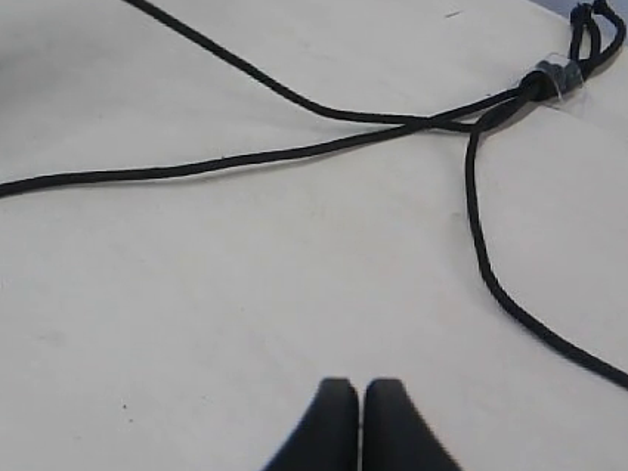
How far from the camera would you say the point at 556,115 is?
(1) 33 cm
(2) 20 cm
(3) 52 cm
(3)
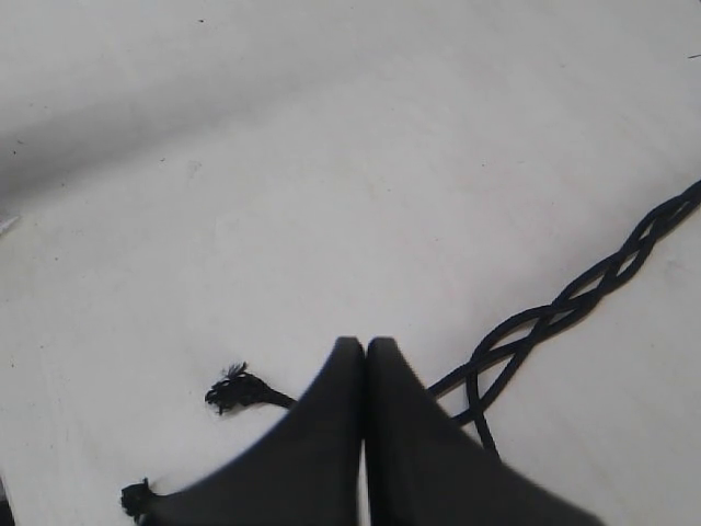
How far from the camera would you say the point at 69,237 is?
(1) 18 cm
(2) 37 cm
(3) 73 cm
(2)
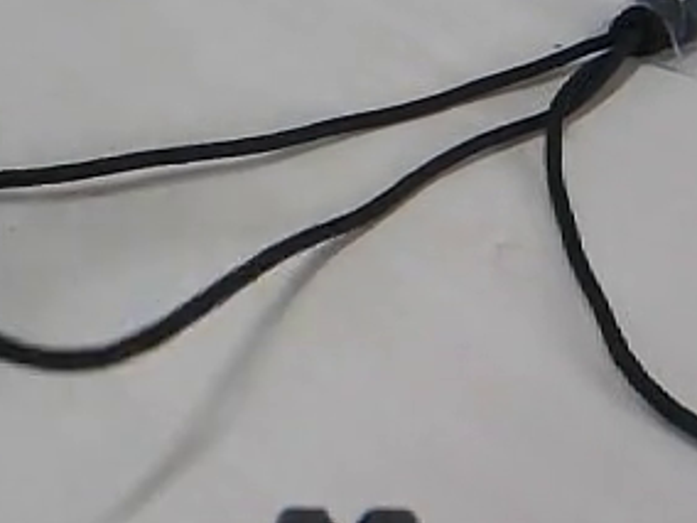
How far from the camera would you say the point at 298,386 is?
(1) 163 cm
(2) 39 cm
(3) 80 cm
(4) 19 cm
(2)
